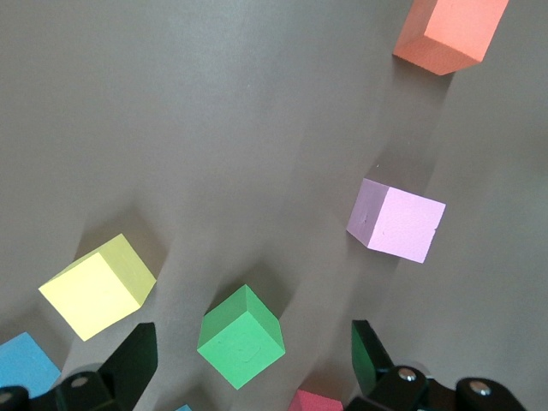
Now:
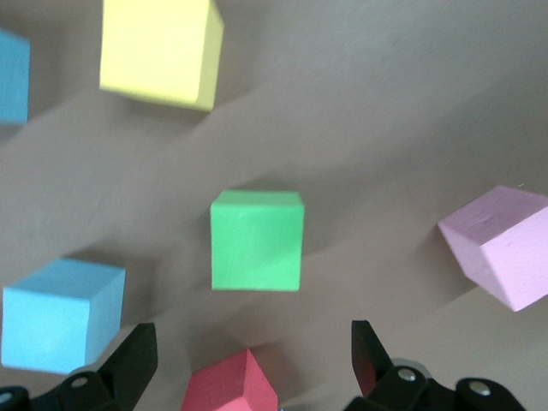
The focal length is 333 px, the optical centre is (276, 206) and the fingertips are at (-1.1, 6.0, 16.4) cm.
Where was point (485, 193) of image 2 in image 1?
[360, 188]
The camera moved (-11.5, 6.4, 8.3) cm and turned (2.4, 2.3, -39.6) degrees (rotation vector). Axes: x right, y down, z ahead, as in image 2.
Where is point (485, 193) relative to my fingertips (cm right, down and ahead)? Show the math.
In image 1: (360, 188)
Lens distortion: small
With the camera's turn undone = (360, 188) rotated by (-2.4, -2.3, 39.6) degrees = (335, 254)
Parallax in x = 335 - 485 = -150 px
Pixels from centre = 335 - 276 = 59 px
Depth = (focal length * move right - pixels from centre * move ahead) / parallax = (333 * (-11.5) - 59 * 8.3) / (-150) = (-3829.5 - 489.7) / (-150) = -4319.2 / (-150) = 28.8 cm
Right of the camera: about 18.4 cm
Down from the camera: about -1.1 cm
From the fingertips = (right, down, depth) - fingertips = (18.4, -1.1, 28.8) - (-1.1, 6.0, 16.4) = (19.5, -7.1, 12.4) cm
If I closed now, would that point be between the fingertips? no
